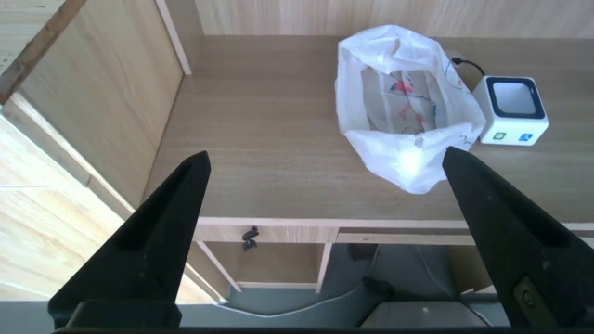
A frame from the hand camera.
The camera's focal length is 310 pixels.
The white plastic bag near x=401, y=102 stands 11 centimetres high.
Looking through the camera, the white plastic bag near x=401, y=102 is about 60 centimetres away.
